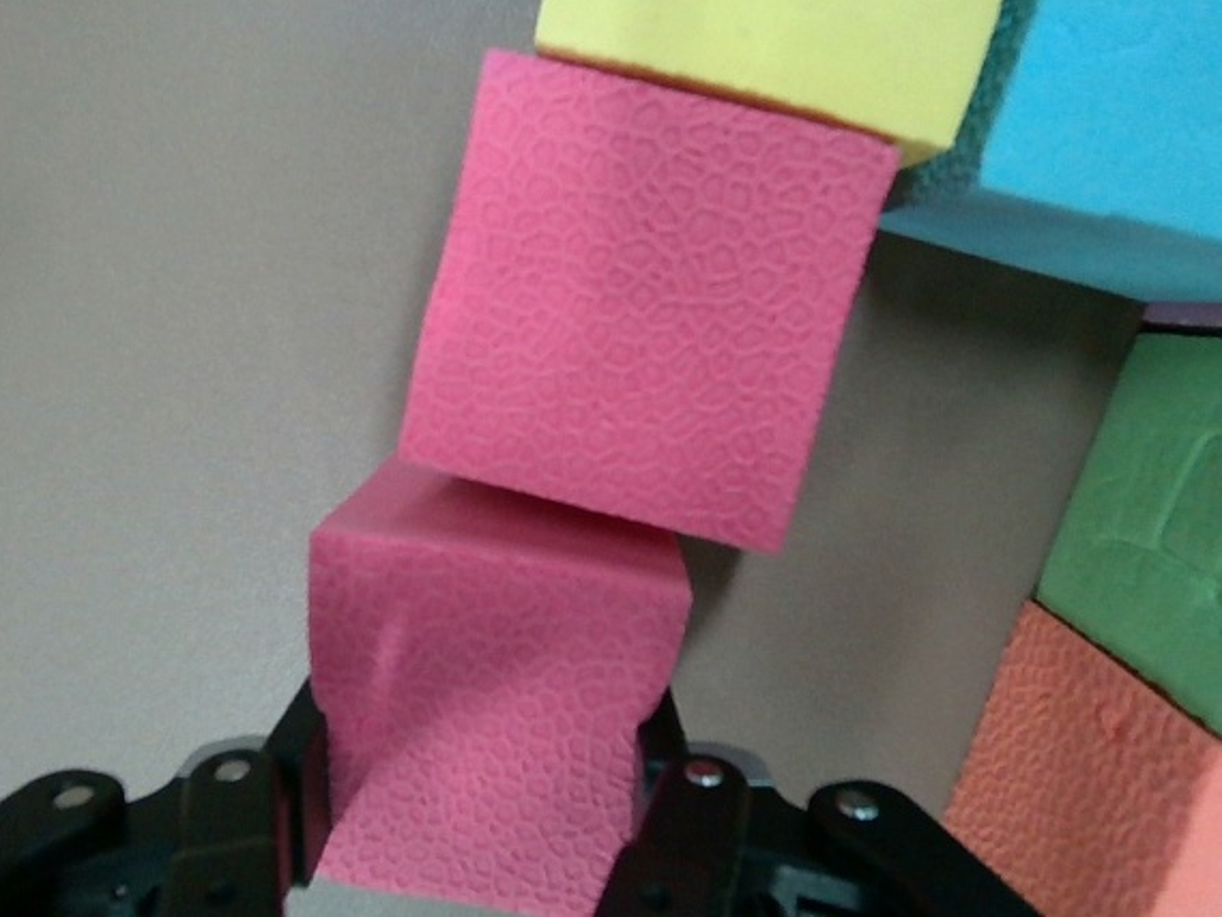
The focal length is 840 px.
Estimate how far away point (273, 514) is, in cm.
18.9
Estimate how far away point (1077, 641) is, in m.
0.16
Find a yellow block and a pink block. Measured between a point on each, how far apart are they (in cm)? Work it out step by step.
Yellow block: at (832, 3), depth ≈ 10.7 cm
Pink block: at (499, 628), depth ≈ 12.6 cm
Gap across the image ≈ 9.6 cm
Depth gap = 12.6 − 10.7 = 1.9 cm
Total distance = √(gap across the image² + depth gap²) = √(9.6² + 1.9²) = 9.8 cm
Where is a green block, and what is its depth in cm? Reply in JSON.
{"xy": [1132, 568], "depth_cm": 15.1}
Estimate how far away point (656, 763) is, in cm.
12.2
